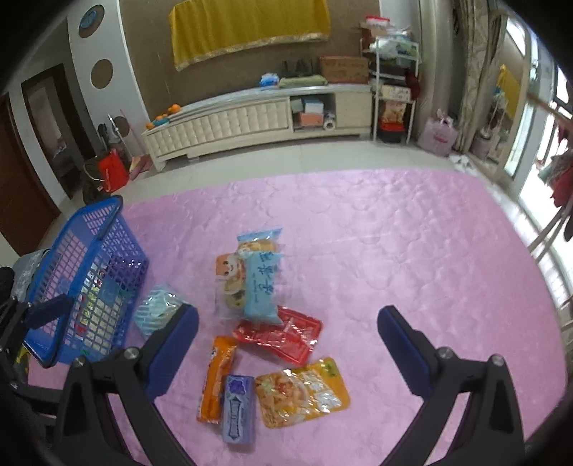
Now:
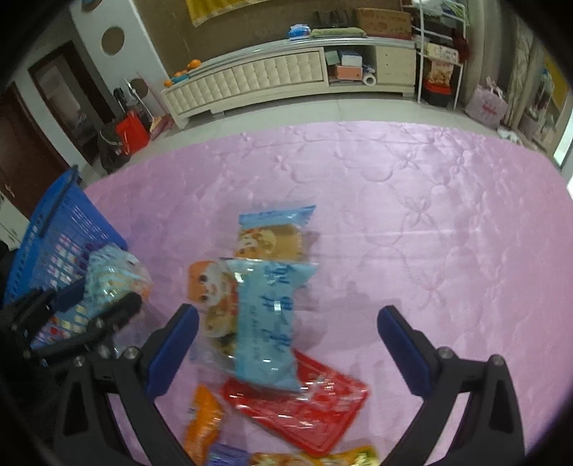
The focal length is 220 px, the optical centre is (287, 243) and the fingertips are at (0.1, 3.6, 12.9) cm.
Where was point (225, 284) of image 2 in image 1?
[238, 264]
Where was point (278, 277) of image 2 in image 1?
[266, 257]
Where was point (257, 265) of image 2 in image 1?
[255, 253]
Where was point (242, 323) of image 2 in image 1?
[248, 284]
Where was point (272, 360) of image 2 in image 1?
[264, 301]
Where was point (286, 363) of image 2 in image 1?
[272, 302]
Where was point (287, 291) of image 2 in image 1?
[270, 263]
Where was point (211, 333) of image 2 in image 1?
[230, 292]
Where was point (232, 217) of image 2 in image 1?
[230, 239]
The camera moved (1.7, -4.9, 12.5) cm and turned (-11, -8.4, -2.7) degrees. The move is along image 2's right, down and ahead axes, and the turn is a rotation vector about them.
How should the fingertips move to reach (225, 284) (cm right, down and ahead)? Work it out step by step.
In image 1: (238, 264)
Lens distortion: small
With the camera's turn undone = (238, 264) rotated by (11, 8.4, 2.7) degrees = (271, 220)
Parallax in y = 220 − 284 = -64 px
Pixels from centre = 220 − 243 = -23 px
Depth = (focal length × move down − pixels from centre × move ahead) / parallax = (220 × (-4.9) − (-23) × 12.5) / (-64) = (-1078 − (-287.5)) / (-64) = -790.5 / (-64) = 12.4 cm
Right of the camera ≈ -3.7 cm
Down from the camera ≈ 2.4 cm
From the fingertips = (right, down, depth) − fingertips = (-3.7, 2.4, 12.4) − (0.1, 3.6, 12.9) = (-3.8, -1.2, -0.5) cm
Is that point where the fingertips would close? maybe
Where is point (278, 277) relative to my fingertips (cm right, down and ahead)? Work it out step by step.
In image 1: (266, 257)
Lens distortion: small
With the camera's turn undone = (266, 257) rotated by (11, 8.4, 2.7) degrees = (299, 214)
Parallax in y = 214 − 277 = -63 px
Pixels from centre = 214 − 243 = -29 px
Depth = (focal length × move down − pixels from centre × move ahead) / parallax = (220 × (-4.9) − (-29) × 12.5) / (-63) = (-1078 − (-362.5)) / (-63) = -715.5 / (-63) = 11.4 cm
Right of the camera = (x − centre x) × depth / focal length = (278 − 287) × 11.4 / 220 = -0.5 cm
Down from the camera = (y − centre y) × depth / focal length = (277 − 243) × 11.4 / 220 = 1.8 cm
From the fingertips = (right, down, depth) − fingertips = (-0.5, 1.8, 11.4) − (0.1, 3.6, 12.9) = (-0.6, -1.8, -1.5) cm
Is that point where the fingertips would close? no
